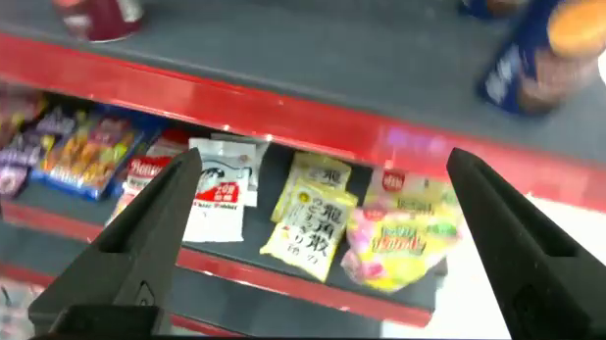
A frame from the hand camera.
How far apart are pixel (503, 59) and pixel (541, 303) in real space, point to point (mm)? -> 220
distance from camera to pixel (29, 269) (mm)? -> 937
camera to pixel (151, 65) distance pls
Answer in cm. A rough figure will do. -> 26
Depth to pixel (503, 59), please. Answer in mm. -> 241
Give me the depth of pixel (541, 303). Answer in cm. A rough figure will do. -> 8
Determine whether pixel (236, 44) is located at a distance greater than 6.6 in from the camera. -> yes
